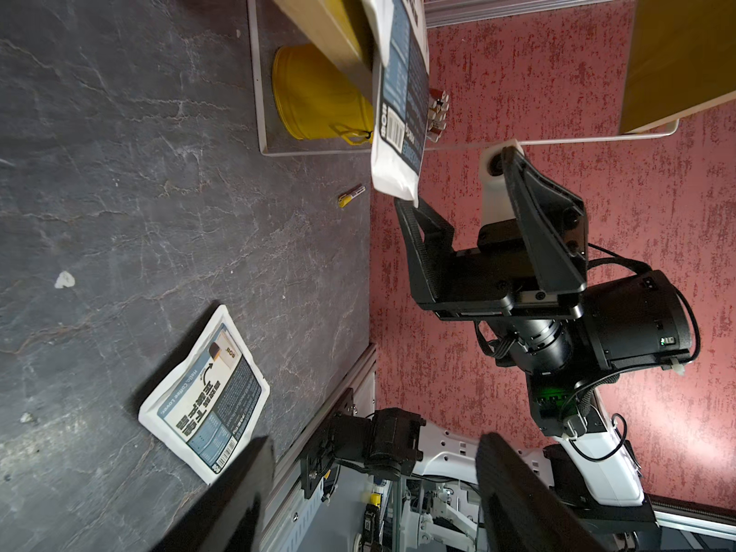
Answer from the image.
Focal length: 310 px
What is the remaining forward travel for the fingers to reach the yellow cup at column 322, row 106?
approx. 0.309 m
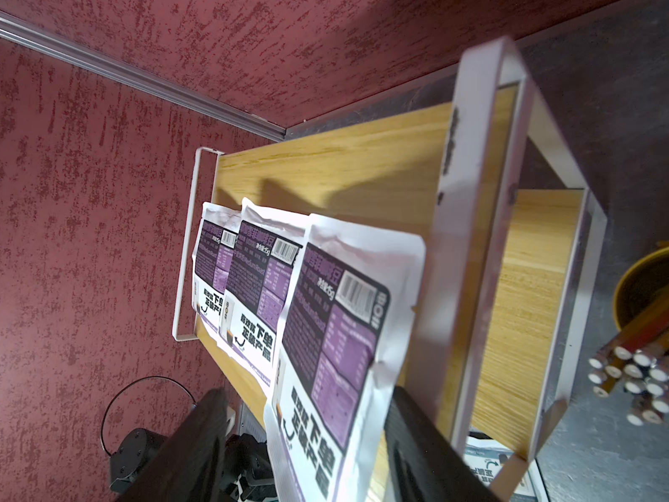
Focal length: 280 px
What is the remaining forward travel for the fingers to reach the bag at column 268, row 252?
approx. 0.111 m
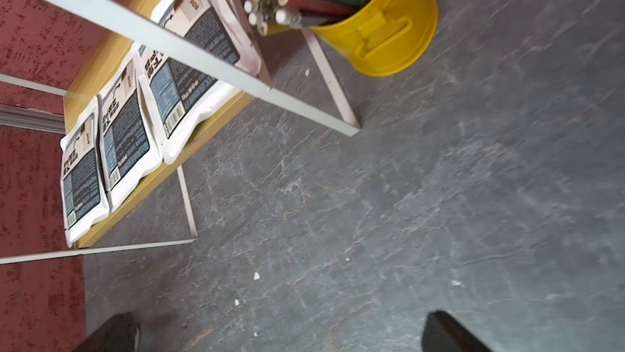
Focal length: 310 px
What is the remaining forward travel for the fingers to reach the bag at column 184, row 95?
approx. 0.149 m
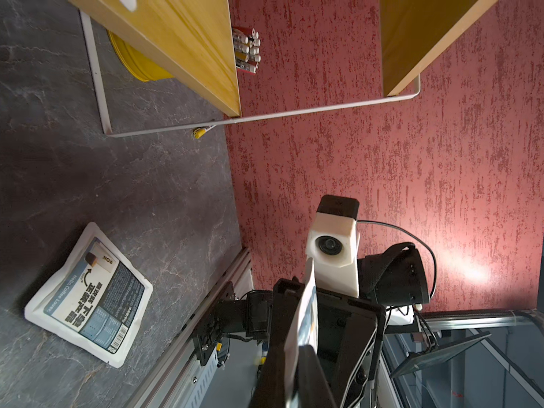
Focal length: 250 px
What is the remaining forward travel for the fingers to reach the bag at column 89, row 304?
approx. 0.118 m
